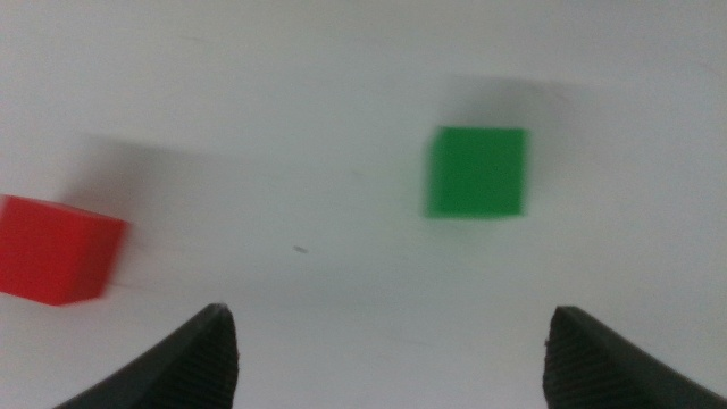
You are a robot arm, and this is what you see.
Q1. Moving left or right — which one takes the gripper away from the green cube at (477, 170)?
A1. left

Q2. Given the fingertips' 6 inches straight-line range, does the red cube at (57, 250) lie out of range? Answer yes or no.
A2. yes

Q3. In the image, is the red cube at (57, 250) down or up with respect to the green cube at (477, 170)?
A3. down

